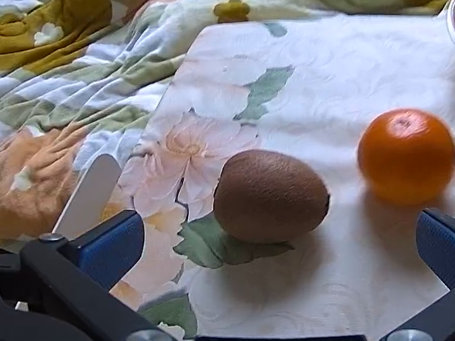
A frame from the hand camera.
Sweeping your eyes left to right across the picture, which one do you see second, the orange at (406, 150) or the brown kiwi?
the orange
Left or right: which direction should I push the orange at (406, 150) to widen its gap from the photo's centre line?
right
